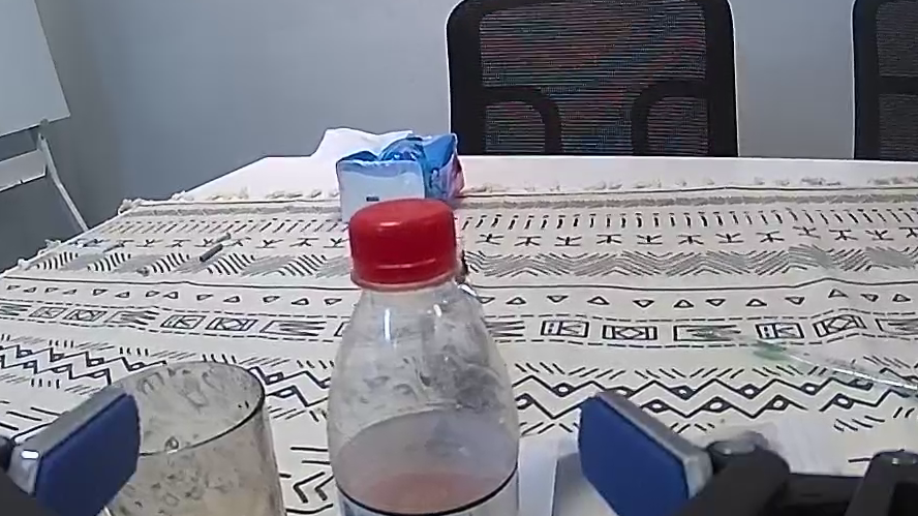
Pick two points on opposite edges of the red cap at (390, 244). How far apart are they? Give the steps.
Actual span ≈ 3.1 cm
Endpoints: (351, 249), (454, 238)
Span in pixels = √((454 − 351)² + (249 − 238)²) = 104 px
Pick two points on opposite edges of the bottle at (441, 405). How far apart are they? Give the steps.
Actual span ≈ 5.8 cm
Endpoints: (329, 406), (514, 405)
Span in pixels = √((514 − 329)² + (406 − 405)²) = 185 px
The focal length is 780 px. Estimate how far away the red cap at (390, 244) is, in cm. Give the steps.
Depth = focal length × actual span / span in pixels = 780 × 3.1 / 104 = 23.2 cm
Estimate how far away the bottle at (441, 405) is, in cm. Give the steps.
Depth = focal length × actual span / span in pixels = 780 × 5.8 / 185 = 24.5 cm
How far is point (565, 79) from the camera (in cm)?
113.7
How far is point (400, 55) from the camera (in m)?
1.926
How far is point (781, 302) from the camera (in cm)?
51.7
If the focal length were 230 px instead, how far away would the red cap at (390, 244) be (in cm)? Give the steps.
Depth = focal length × actual span / span in pixels = 230 × 3.1 / 104 = 6.9 cm
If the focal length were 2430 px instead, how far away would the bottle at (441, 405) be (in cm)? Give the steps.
Depth = focal length × actual span / span in pixels = 2430 × 5.8 / 185 = 76.2 cm
